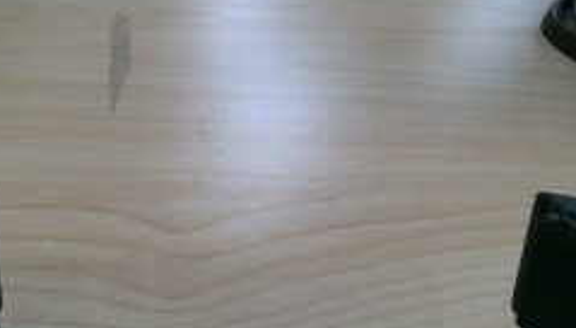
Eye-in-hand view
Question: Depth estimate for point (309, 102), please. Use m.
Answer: 0.236 m

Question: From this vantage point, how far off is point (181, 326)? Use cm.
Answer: 13.5 cm

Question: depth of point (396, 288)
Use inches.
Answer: 6.4 in

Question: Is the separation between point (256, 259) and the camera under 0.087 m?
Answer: nope

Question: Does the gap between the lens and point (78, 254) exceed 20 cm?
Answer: nope

